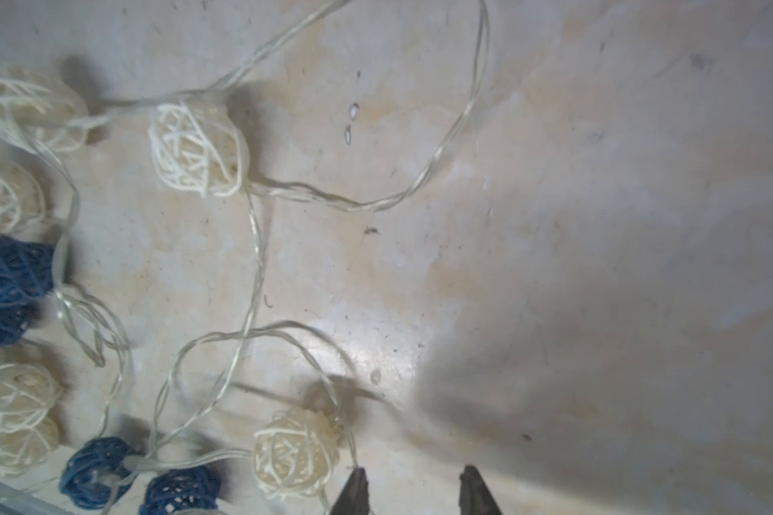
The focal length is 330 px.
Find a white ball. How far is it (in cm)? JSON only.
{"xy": [198, 142], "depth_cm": 9.6}
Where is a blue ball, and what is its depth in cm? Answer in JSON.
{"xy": [100, 456], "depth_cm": 14.9}
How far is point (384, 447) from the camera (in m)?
0.125
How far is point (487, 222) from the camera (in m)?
0.099
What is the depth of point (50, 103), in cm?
11.8
